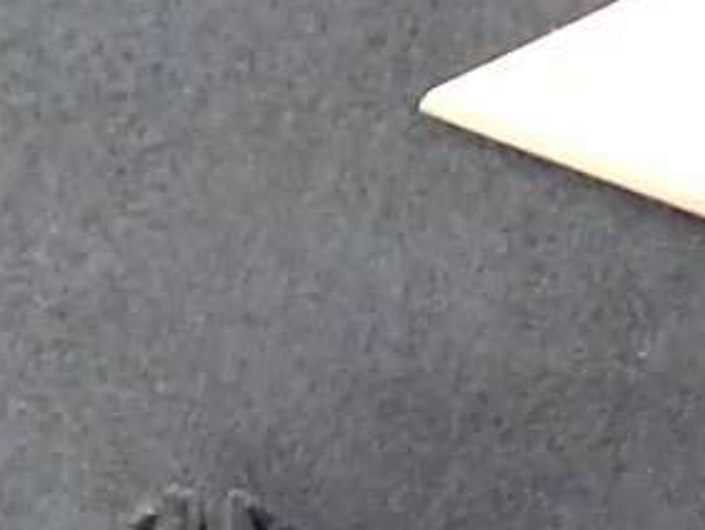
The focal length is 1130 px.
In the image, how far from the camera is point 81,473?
0.13m

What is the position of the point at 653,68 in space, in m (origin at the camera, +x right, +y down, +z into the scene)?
(0.032, -0.021, 0.126)

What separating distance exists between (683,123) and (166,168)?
0.186 ft

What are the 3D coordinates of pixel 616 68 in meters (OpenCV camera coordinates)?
(0.028, -0.021, 0.126)

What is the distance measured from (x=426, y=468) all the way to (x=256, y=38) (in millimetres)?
53

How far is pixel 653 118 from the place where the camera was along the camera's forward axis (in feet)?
0.41

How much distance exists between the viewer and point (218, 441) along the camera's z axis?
12.9 cm

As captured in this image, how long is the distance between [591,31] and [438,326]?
36 mm

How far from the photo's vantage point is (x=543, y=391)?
0.434 feet

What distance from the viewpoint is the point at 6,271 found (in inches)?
5.01

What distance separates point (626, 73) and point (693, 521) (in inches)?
2.05

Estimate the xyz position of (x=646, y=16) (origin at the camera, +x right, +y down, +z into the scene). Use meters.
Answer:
(0.031, -0.026, 0.126)

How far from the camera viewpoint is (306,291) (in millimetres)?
130

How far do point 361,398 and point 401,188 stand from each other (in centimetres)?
2.4

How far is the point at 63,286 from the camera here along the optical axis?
0.13m

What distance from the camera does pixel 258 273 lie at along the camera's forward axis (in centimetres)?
13.0

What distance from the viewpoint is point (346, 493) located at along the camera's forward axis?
13.0cm

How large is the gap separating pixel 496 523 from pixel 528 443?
0.40 inches
